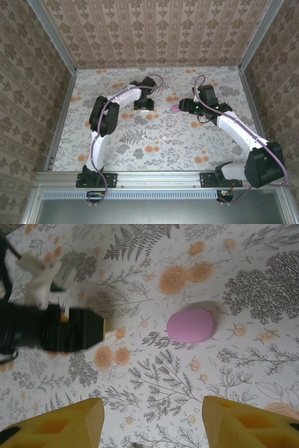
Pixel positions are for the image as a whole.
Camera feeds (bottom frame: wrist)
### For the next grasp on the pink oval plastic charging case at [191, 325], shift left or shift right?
right

